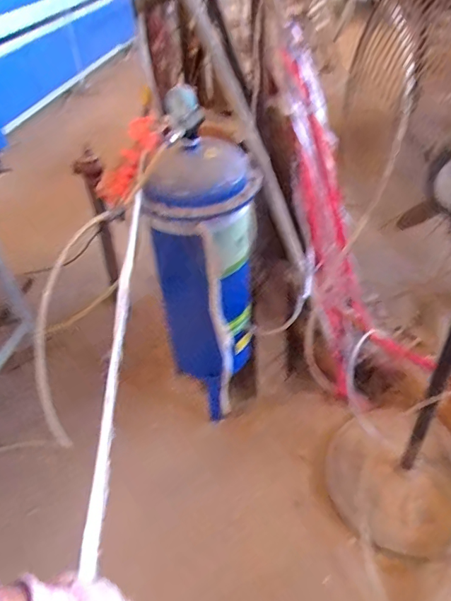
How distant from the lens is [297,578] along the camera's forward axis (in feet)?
3.915

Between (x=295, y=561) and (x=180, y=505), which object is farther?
(x=180, y=505)

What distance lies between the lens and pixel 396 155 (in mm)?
1061

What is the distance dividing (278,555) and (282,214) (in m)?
0.960

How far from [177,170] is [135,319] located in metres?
0.748

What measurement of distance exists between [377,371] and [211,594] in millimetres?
862

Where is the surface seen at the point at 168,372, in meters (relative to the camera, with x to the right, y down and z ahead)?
(-0.201, 0.254, 1.608)

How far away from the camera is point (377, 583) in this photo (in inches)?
44.72

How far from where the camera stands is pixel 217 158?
105.5 centimetres

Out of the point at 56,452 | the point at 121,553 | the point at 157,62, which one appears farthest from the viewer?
the point at 56,452

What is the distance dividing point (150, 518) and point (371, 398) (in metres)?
0.823

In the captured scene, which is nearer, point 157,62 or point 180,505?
point 157,62

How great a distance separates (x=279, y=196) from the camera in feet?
4.318

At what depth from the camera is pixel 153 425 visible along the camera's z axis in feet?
4.958

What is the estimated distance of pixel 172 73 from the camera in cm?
127.6

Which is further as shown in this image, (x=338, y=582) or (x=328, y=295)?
(x=328, y=295)

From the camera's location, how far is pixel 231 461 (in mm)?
1444

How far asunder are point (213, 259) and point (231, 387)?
0.629 metres

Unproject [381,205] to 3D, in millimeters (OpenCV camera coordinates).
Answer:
(387, -236, 1130)

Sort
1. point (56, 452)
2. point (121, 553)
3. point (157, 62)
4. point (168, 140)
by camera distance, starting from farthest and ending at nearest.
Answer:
point (56, 452) → point (121, 553) → point (157, 62) → point (168, 140)

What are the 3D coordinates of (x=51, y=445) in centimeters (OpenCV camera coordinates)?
(-54.4, 45.5, 142.5)

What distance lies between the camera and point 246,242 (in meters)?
1.160

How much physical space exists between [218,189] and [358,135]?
1.361 ft
